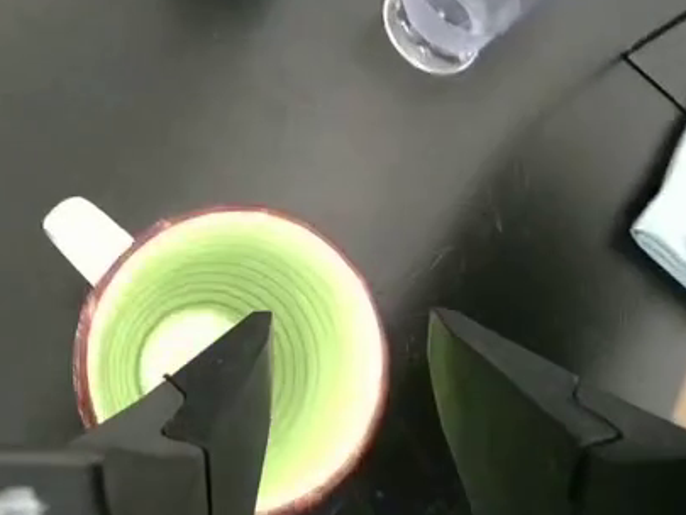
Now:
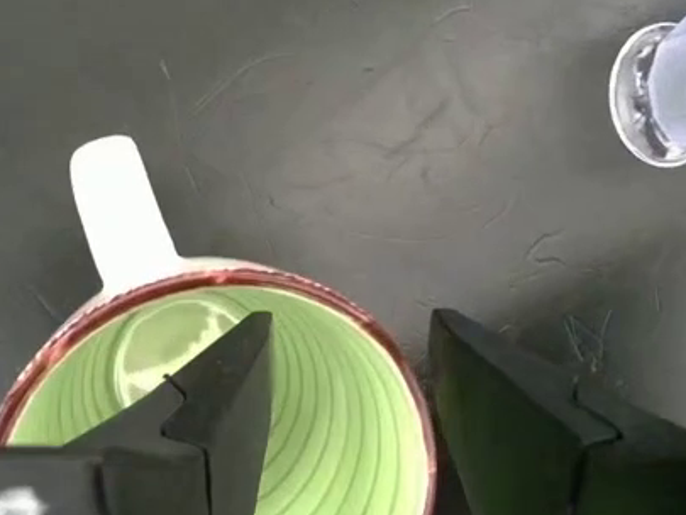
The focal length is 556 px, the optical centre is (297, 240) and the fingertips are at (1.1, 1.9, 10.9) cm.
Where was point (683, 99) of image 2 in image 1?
[440, 24]
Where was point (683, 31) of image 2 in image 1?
out of view
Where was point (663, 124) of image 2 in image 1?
[440, 44]
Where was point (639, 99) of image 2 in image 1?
[415, 38]
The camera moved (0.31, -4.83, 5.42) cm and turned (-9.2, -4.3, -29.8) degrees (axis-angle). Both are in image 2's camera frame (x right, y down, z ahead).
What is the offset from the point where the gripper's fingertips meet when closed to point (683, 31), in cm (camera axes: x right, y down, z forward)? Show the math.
Match in image 1: out of view, so can't triangulate
Depth ≈ 22.4 cm
Right of the camera ≈ 15.8 cm
Down from the camera ≈ -8.6 cm
Offset = (right, down, depth) - fingertips = (15.8, -8.6, 22.4) - (1.1, 1.9, 10.9) = (14.7, -10.5, 11.5) cm
Between the fingers? no
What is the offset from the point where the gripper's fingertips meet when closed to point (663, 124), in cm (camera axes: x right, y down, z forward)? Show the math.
Match in image 1: (440, 44)
Lens distortion: small
With the camera's turn undone = (440, 44) rotated by (9.2, 4.3, 29.8) degrees = (605, 54)
Disparity in y = 54 - 124 = -70 px
Pixels from centre = 54 - 240 = -186 px
Depth = (focal length · move down - pixels from centre · move ahead) / disparity = (556 · (-4.83) - (-186) · 5.42) / (-70) = (-2685.48 - (-1008.12)) / (-70) = -1677.36 / (-70) = 24.0 cm
Right of the camera ≈ 16.0 cm
Down from the camera ≈ -5.1 cm
Offset = (right, down, depth) - fingertips = (16.0, -5.1, 24.0) - (1.1, 1.9, 10.9) = (14.9, -7.0, 13.1) cm
Between the fingers? no
